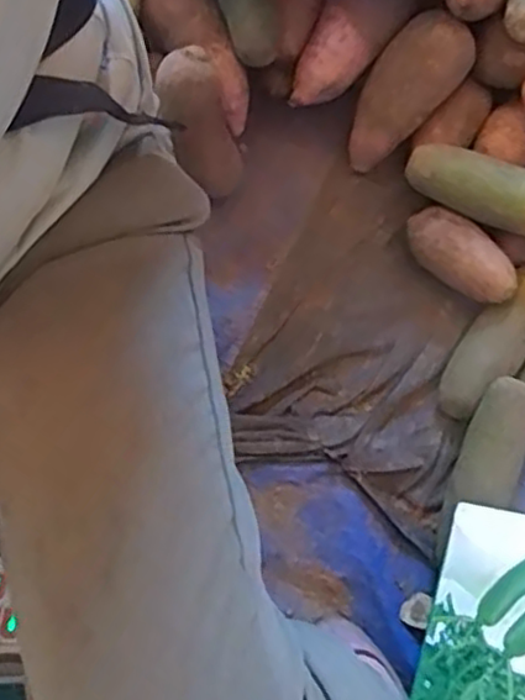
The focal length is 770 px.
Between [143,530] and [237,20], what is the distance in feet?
1.777

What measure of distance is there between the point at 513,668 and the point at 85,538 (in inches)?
15.05

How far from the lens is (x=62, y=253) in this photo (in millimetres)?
370

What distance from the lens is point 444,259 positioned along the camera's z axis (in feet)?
2.404

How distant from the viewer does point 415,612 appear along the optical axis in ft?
2.373

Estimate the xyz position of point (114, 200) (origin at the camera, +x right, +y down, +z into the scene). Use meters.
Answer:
(-0.076, -0.076, 0.387)

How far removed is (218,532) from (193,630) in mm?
46

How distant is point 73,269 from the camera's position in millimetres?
368

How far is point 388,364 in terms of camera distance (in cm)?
75.9

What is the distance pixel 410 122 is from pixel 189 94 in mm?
222

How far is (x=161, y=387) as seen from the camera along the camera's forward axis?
0.353m

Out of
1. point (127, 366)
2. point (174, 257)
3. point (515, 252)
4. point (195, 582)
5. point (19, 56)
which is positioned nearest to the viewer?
point (19, 56)

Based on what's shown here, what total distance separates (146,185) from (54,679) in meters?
0.238

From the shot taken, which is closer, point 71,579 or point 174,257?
point 71,579

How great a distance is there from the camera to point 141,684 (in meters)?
0.288

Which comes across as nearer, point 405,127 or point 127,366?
point 127,366

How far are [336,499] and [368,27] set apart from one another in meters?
0.448

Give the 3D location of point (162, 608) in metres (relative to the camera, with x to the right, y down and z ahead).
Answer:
(-0.038, 0.099, 0.296)

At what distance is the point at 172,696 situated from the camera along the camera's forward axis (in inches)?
11.17

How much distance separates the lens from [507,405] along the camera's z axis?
0.687 m

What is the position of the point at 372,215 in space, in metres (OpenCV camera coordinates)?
(0.112, -0.138, 0.788)

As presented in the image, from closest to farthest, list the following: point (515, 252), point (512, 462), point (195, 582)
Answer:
1. point (195, 582)
2. point (512, 462)
3. point (515, 252)
